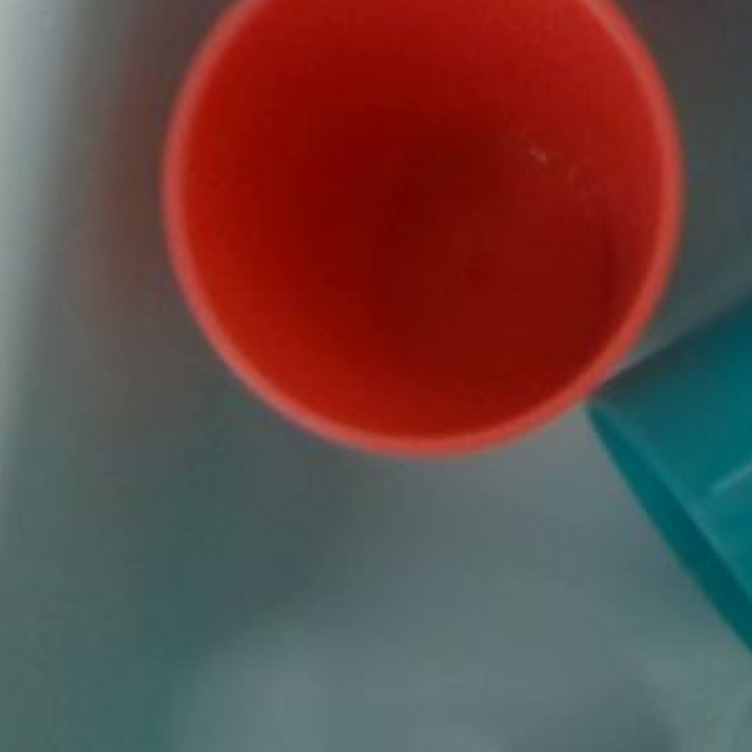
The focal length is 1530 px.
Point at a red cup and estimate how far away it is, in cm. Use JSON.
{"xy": [423, 164], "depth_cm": 16.9}
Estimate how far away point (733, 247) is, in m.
0.172
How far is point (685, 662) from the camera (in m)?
0.180
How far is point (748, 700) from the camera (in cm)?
18.0
